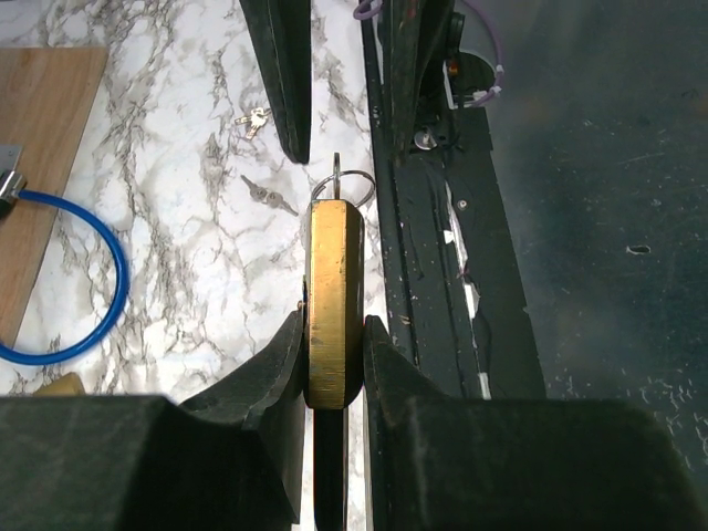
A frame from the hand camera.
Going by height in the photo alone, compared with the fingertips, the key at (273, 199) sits higher.
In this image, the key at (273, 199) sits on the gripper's left.
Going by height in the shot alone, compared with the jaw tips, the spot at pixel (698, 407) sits lower.
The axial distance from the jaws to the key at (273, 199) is 0.33 m.
